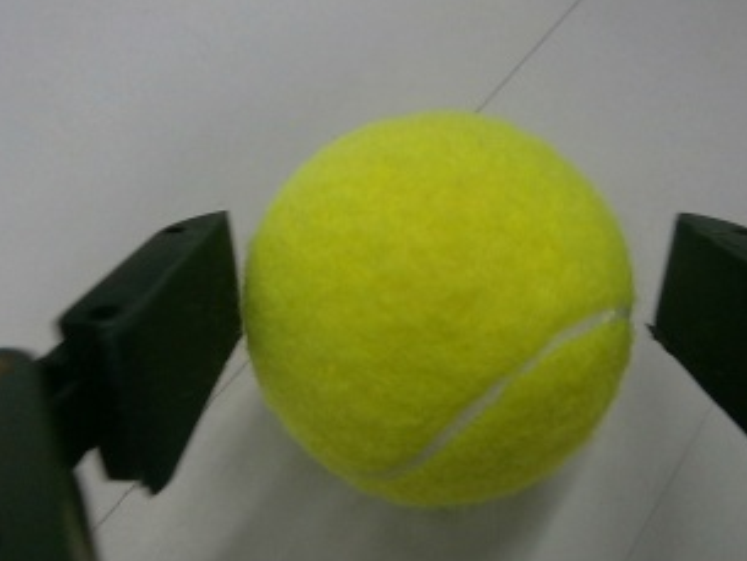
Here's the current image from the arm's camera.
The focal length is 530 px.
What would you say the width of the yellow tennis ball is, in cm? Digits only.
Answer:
5.7
